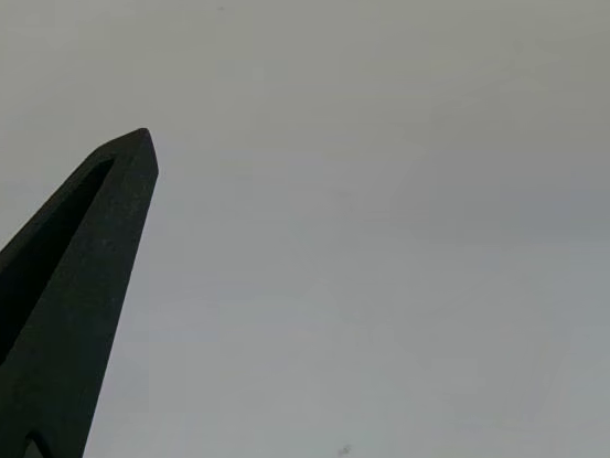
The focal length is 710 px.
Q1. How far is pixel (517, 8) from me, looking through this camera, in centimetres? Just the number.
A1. 53.0

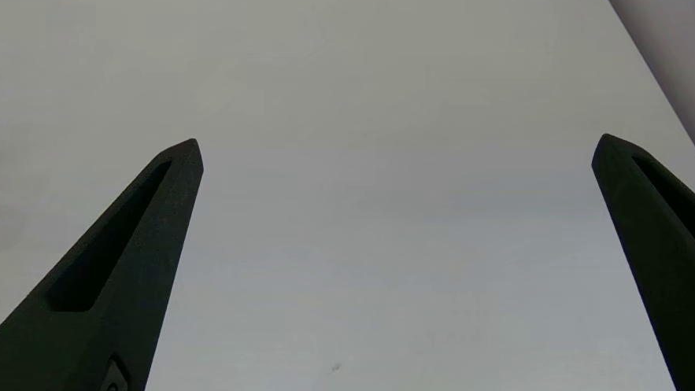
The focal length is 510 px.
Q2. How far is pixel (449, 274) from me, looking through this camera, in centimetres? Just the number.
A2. 36.8

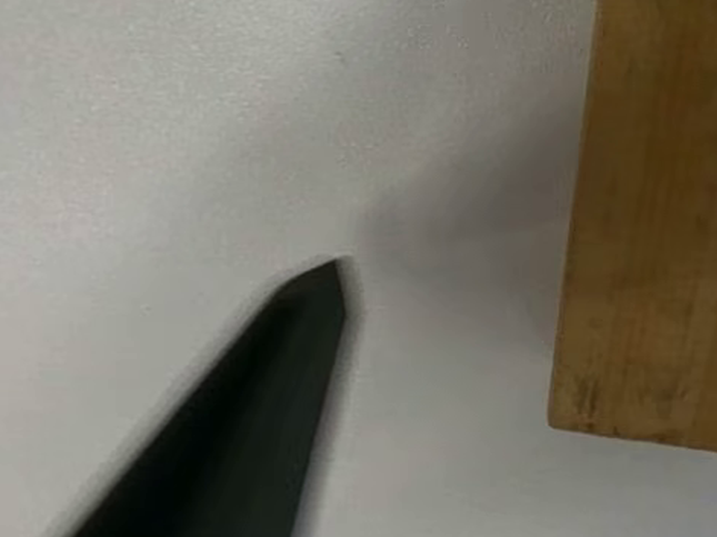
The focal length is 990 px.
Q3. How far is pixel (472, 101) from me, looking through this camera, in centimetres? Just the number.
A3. 17.2

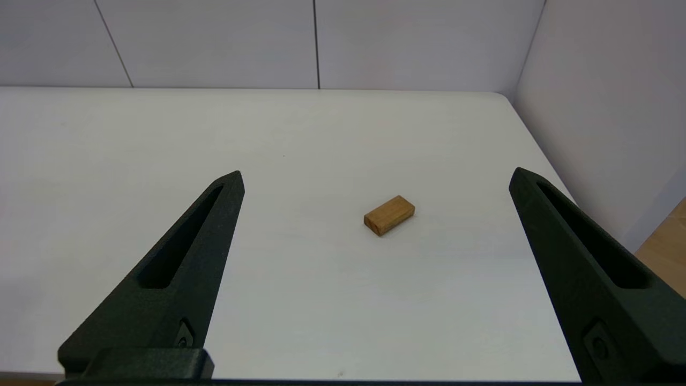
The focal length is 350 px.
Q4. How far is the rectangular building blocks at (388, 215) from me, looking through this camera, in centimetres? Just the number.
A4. 43.2

